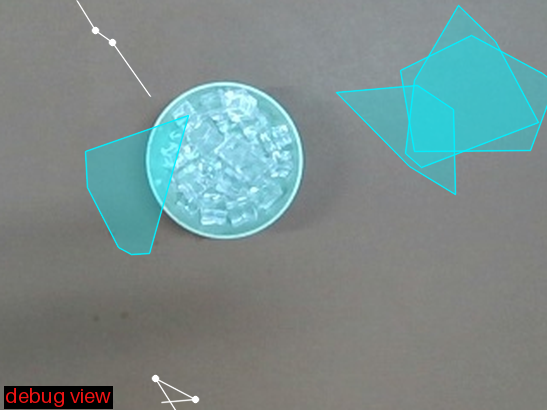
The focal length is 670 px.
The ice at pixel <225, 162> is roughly 12 cm across.
